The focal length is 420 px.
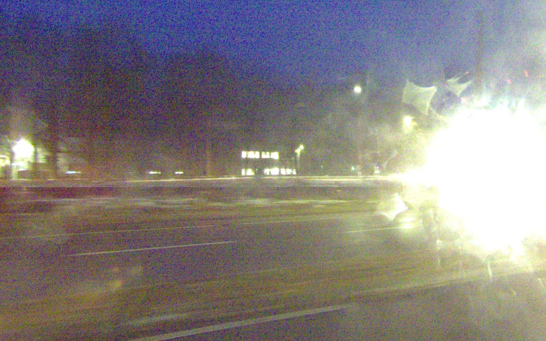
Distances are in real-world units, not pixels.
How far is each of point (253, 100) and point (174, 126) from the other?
15810mm

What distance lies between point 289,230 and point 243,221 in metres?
2.99

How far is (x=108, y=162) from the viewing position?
1870 inches

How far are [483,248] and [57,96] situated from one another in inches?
2040

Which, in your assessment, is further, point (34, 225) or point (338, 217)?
point (338, 217)

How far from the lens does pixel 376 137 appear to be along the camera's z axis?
3358 cm

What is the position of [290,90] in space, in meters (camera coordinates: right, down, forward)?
(2.88, -12.29, 66.98)

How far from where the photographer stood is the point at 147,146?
4687 centimetres

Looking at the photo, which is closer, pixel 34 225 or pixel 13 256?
pixel 34 225

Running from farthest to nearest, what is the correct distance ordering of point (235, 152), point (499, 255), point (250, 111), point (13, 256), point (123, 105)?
point (250, 111) > point (235, 152) > point (123, 105) > point (13, 256) > point (499, 255)

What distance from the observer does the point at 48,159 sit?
49.3 meters

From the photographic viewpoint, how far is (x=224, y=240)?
29.5ft

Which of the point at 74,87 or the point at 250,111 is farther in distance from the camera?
the point at 250,111

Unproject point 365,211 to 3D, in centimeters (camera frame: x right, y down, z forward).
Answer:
(340, 146, 1505)

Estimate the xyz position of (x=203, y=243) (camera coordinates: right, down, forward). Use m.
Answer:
(-1.40, 1.45, 8.81)

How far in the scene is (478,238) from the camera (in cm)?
844

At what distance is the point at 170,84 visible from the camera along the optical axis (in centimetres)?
4919

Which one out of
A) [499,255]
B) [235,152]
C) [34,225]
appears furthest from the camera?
[235,152]

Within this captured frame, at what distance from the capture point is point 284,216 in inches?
536

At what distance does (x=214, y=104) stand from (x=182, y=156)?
23.4 ft

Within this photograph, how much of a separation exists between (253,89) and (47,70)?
2476 cm

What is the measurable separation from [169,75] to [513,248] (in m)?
47.4

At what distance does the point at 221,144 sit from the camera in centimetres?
5351
